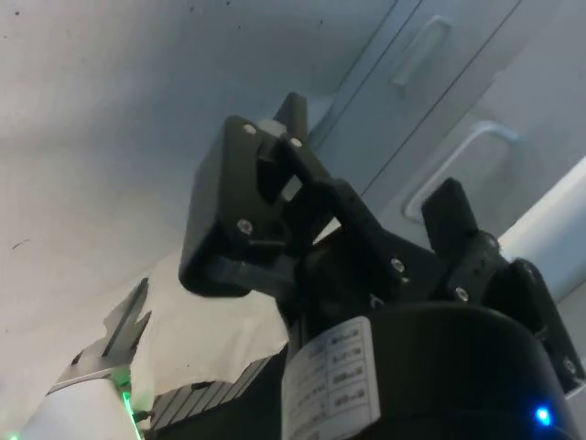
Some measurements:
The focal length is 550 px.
Is the surface at <112, 169> nearer to the camera than the surface at <104, 404>, or the other way round? -> Pretty sure it's the surface at <112, 169>.
Checking: how far is the surface at <488, 32> from my camera right now? -> 45.5 centimeters.
Quick one: depth of the surface at <458, 116>? -> Close to 47.5 centimeters.
Determine whether the surface at <80, 407> is positioned farther from the camera than the surface at <18, 178>. Write 1 for yes and 0 for no. -> 1
depth from camera for the surface at <117, 140> -> Approximately 45.3 centimeters.
The surface at <112, 169> from the surface at <117, 140>, distance? -> ~3.1 centimeters
From the surface at <488, 32>, how far is the surface at <104, 404>? -> 60.6 centimeters
Distance, the surface at <458, 116> to the surface at <80, 407>? -> Just about 54.8 centimeters.
